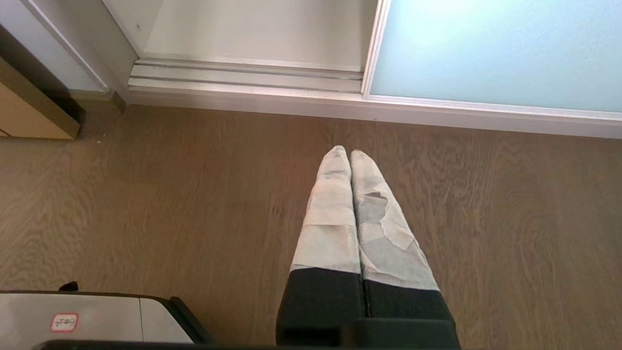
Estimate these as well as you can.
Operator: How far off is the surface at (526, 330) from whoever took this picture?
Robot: The depth is 0.67 meters.
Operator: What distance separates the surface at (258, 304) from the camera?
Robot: It's roughly 0.68 meters from the lens.
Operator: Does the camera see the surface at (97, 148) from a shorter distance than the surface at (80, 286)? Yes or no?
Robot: no
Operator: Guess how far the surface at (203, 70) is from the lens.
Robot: 0.83 meters or so.
